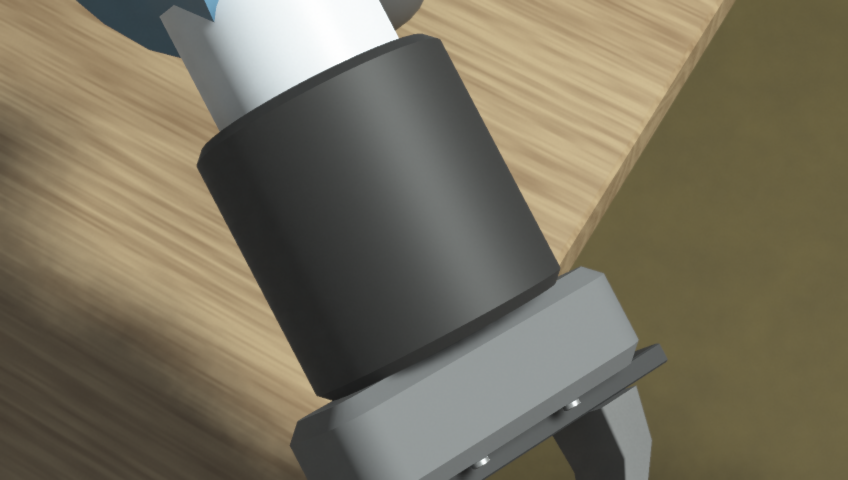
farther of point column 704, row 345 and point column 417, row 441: Point column 704, row 345.
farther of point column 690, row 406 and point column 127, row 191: Point column 690, row 406.
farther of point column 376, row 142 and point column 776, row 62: Point column 776, row 62.
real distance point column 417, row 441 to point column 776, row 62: 1.15 m.
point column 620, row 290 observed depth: 1.38 m.
